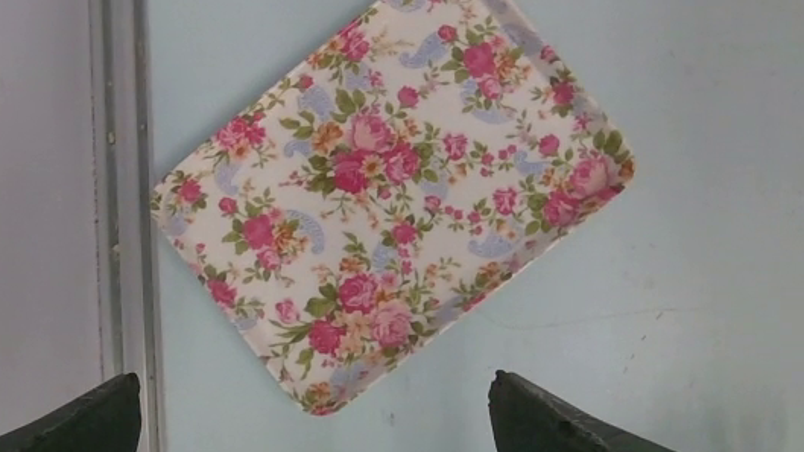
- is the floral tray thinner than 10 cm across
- No.
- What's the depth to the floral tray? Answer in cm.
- The depth at the floral tray is 43.1 cm.
